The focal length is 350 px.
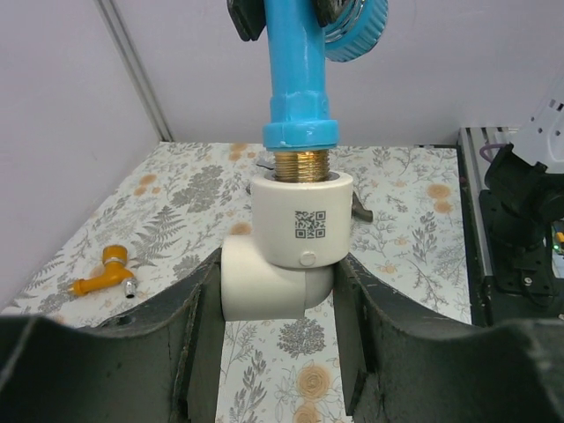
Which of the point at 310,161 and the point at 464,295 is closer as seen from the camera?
the point at 310,161

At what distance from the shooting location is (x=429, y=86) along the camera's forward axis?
0.68 metres

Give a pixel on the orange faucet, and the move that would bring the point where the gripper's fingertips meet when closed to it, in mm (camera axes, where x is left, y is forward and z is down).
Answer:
[108,276], offset (285, 403, 83)

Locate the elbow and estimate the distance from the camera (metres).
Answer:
(286, 256), 0.119 metres

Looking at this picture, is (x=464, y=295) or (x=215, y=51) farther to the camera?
(x=215, y=51)

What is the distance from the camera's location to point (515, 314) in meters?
0.42

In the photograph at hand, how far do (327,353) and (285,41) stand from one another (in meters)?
0.40

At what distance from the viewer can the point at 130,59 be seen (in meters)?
0.79

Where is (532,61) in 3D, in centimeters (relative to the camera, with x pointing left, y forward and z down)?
(-44.1, 61.4, -27.2)

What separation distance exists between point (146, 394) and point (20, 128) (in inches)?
27.41

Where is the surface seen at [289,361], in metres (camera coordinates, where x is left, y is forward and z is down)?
(-0.003, 0.432, 0.187)

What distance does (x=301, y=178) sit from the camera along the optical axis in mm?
119

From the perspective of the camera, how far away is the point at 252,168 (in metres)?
0.75

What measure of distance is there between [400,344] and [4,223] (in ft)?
2.31

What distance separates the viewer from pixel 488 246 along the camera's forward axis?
50.0 centimetres

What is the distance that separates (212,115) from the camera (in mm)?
854

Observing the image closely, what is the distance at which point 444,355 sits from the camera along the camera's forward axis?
0.154 ft

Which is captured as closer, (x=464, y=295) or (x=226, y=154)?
(x=464, y=295)

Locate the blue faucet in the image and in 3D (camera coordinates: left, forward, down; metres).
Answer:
(298, 79), at (-0.004, 0.112, -0.043)

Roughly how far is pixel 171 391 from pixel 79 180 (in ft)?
2.46
